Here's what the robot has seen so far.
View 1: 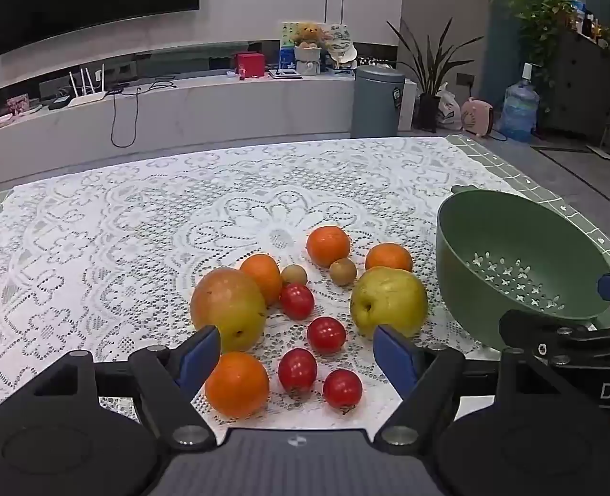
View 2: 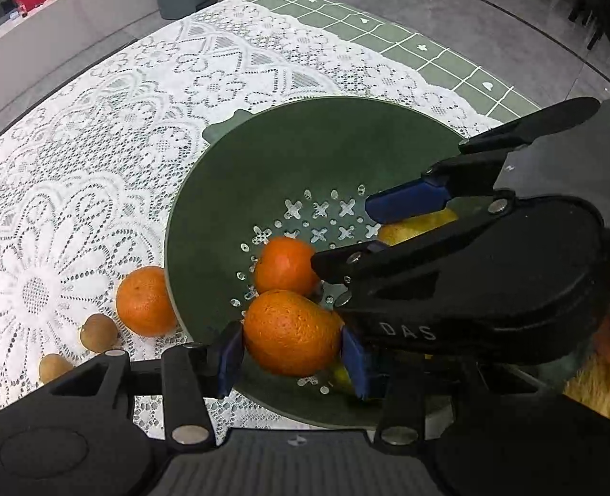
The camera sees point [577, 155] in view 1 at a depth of 2.16m.
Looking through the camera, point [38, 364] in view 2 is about 0.21m away.
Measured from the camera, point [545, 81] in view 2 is 1.10m away.
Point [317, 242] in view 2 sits 0.26m from the camera.
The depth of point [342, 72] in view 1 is 1.81m.
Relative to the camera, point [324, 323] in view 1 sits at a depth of 0.28m.
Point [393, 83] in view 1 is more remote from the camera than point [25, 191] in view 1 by 1.07m.
